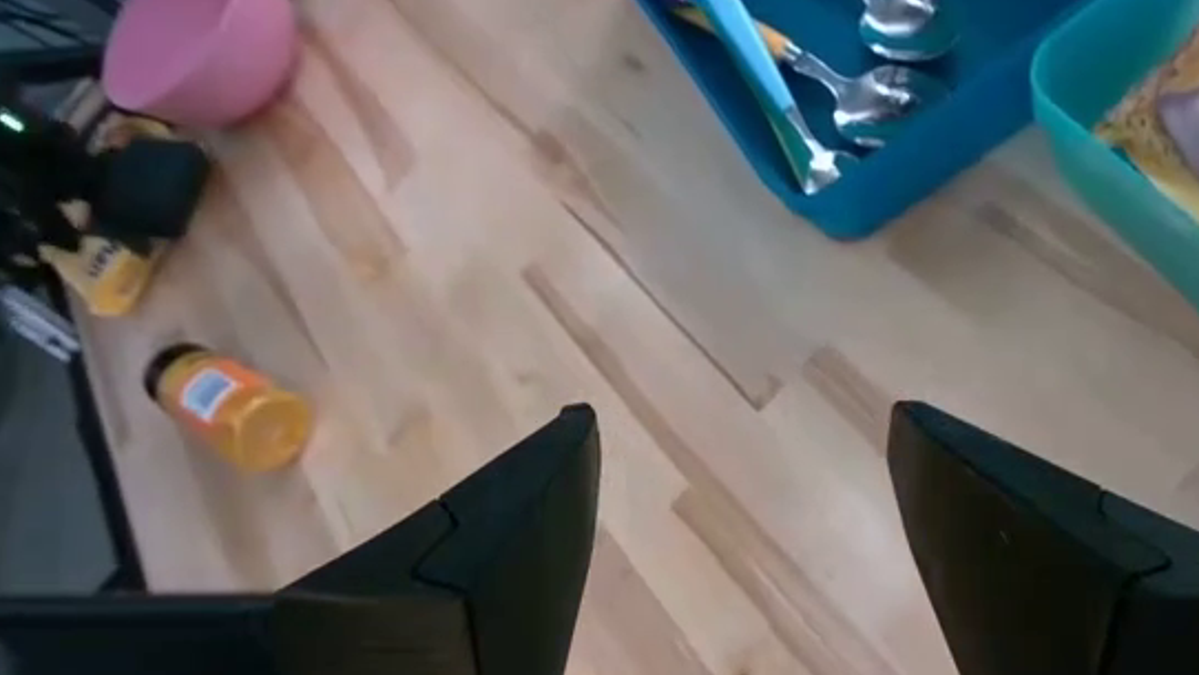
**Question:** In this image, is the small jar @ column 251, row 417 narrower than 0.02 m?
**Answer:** no

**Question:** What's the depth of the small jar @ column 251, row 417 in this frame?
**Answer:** approx. 39.8 cm

